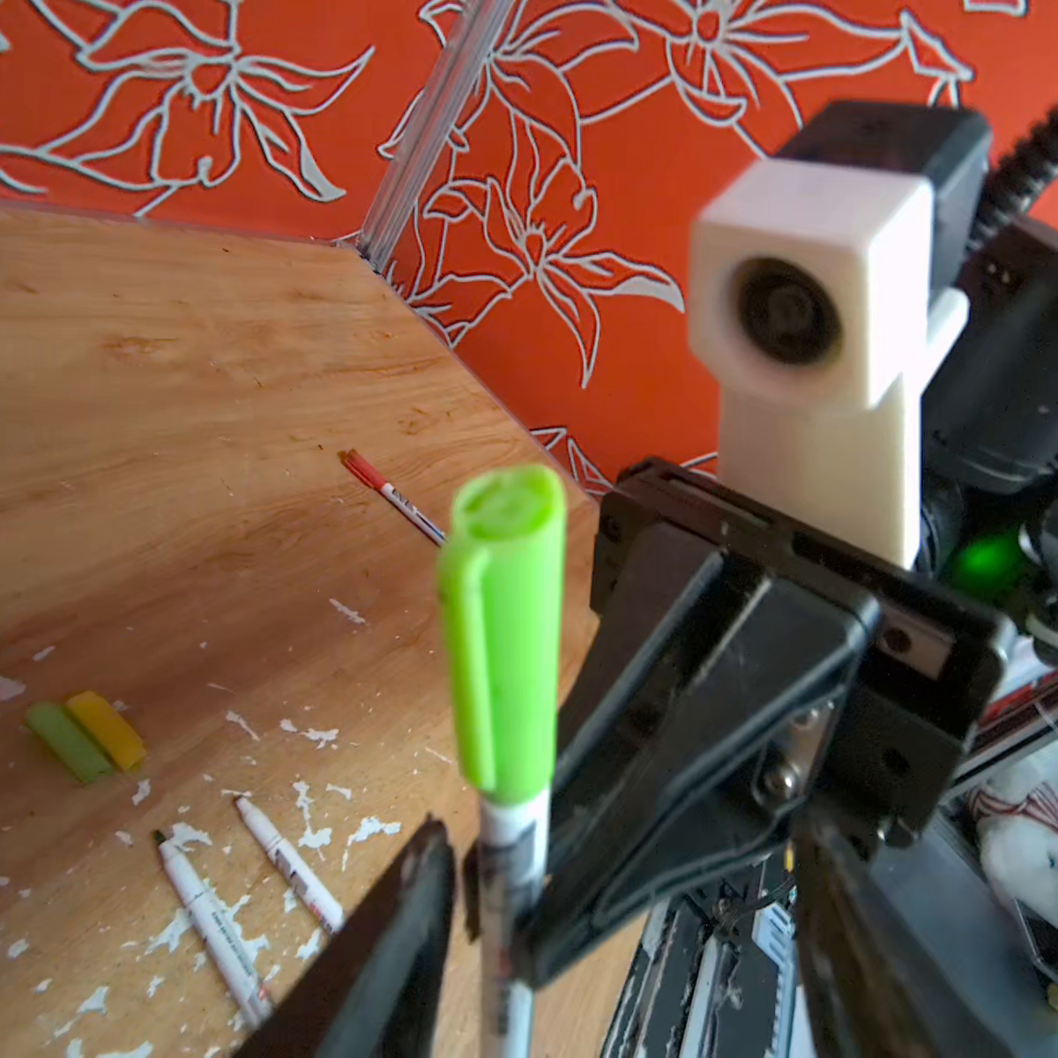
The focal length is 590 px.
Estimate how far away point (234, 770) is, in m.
0.32
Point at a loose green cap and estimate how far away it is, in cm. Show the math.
Position in the image: (67, 742)
Edges: (35, 704), (99, 777)
Apparent size = sqrt((99 - 35)^2 + (777 - 704)^2) = 97 px
True size ≈ 4.4 cm
Depth = focal length * true size / apparent size = 590 * 4.4 / 97 = 26.8 cm
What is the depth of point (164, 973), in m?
0.25
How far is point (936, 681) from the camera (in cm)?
13.0
